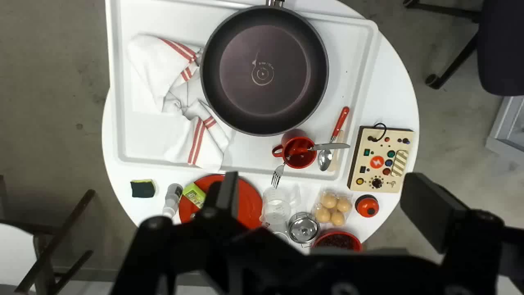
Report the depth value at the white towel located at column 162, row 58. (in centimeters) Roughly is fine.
Estimated at 71 centimeters.
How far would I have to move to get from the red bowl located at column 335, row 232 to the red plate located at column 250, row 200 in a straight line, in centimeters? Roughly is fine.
Close to 28 centimeters.
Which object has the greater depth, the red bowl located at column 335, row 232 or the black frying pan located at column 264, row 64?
It would be the red bowl.
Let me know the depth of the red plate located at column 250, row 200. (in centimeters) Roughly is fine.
The red plate located at column 250, row 200 sits about 89 centimeters away.
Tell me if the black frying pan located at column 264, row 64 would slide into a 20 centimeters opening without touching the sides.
No.
